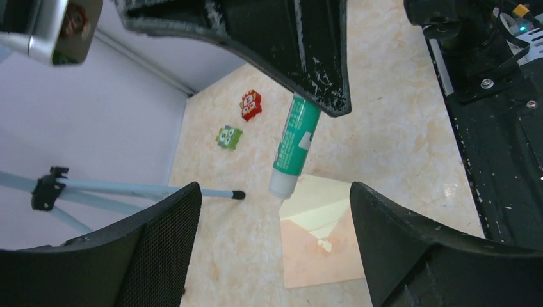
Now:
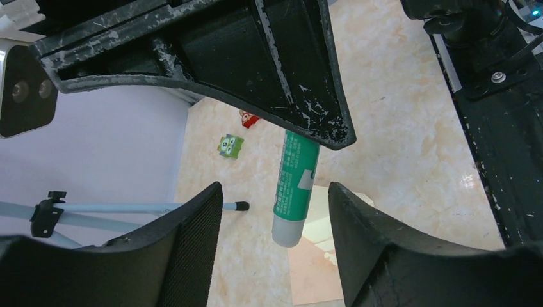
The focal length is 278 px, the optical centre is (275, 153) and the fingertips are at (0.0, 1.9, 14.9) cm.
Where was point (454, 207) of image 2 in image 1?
[441, 199]
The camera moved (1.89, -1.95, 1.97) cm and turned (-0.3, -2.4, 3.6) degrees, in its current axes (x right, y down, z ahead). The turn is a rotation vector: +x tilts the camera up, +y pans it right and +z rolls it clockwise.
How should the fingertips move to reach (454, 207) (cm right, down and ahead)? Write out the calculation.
Same point in image 1: (441, 199)
Lens distortion: small
Without the rotation = (441, 199) rotated by (0.3, 2.4, -3.6) degrees = (460, 188)
Parallax in y = 188 − 207 = -19 px
Pixels from centre = 188 − 153 = 35 px
Depth = (focal length × move down − pixels from centre × move ahead) / parallax = (278 × (-1.95) − 35 × 1.97) / (-19) = (-542.1 − 68.95) / (-19) = -611.05 / (-19) = 32.2 cm
Right of the camera ≈ 21.0 cm
Down from the camera ≈ 6.3 cm
Offset = (right, down, depth) − fingertips = (21.0, 6.3, 32.2) − (0.0, 1.9, 14.9) = (21.0, 4.4, 17.3) cm
Is that point where the fingertips would close? no
